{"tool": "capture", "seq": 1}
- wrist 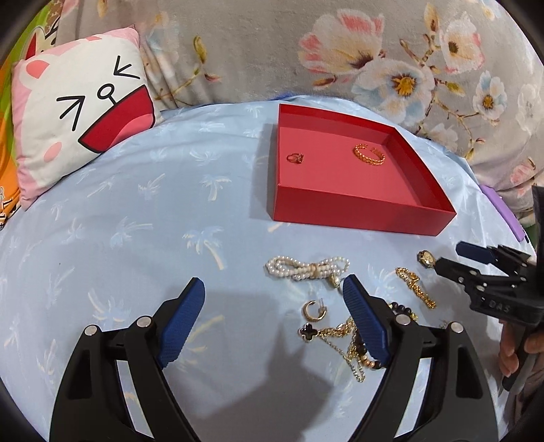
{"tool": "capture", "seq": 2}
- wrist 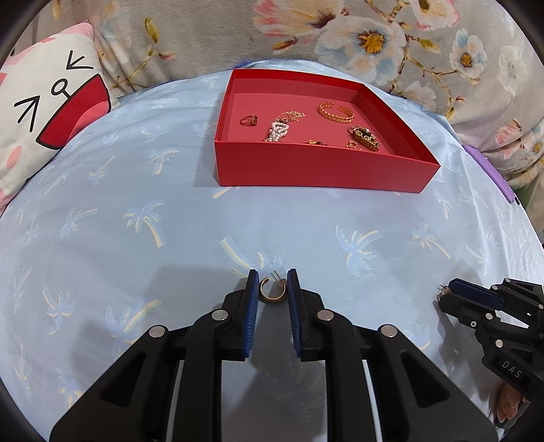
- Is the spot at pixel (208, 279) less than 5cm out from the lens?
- no
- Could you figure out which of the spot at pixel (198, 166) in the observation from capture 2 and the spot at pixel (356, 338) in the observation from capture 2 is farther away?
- the spot at pixel (198, 166) in the observation from capture 2
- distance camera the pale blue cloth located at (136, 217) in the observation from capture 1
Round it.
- 20cm
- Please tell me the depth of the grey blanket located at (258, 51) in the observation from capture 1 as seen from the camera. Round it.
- 34cm
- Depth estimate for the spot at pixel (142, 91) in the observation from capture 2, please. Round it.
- 34cm
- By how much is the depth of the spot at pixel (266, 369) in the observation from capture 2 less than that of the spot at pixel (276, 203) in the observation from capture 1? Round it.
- 11cm
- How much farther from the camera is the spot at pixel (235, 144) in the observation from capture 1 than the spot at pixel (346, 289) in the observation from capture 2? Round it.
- 20cm
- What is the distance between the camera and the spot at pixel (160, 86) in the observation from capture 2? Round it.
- 34cm
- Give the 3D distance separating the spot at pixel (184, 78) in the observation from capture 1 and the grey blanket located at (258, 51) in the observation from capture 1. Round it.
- 19cm
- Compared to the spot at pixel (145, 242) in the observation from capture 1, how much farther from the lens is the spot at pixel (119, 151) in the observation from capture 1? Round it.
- 12cm
